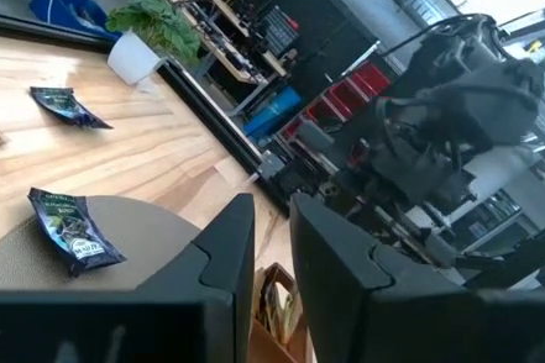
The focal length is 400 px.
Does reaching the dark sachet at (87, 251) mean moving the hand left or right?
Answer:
left
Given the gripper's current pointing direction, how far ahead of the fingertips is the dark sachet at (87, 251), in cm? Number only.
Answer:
15.4
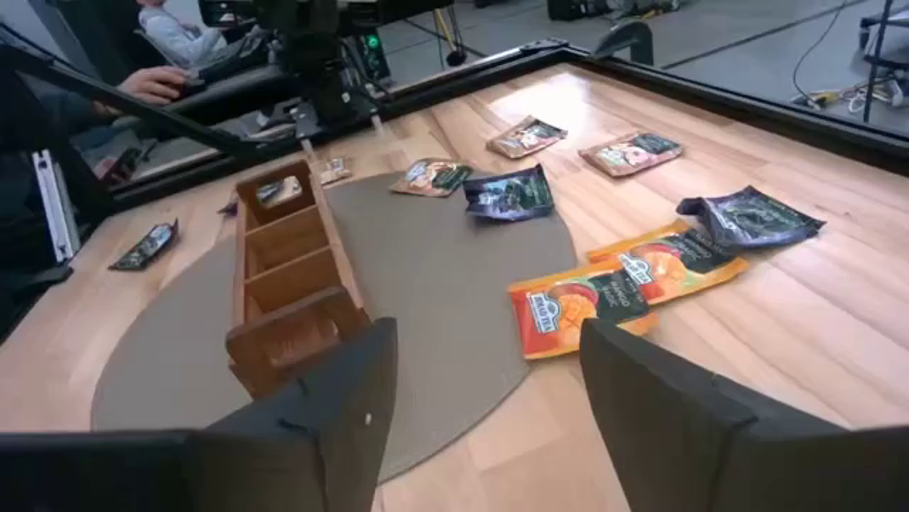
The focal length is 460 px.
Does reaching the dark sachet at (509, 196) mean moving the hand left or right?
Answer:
right
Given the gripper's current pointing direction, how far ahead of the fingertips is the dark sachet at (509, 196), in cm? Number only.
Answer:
29.8
